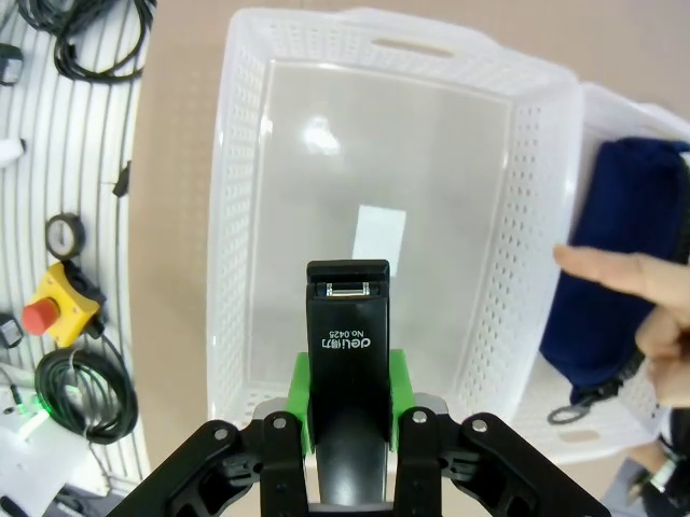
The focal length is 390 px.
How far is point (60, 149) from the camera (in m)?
0.38
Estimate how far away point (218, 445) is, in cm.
9.3
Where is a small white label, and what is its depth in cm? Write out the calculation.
Position in the image: (380, 232)
Edge pixels: (354, 236), (401, 244)
Span in the image = sqrt((401 - 354)^2 + (244 - 236)^2) = 48 px
True span: about 3.6 cm
Depth = focal length * true span / span in the image = 390 * 3.6 / 48 = 29.2 cm
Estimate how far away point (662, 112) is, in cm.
20.2
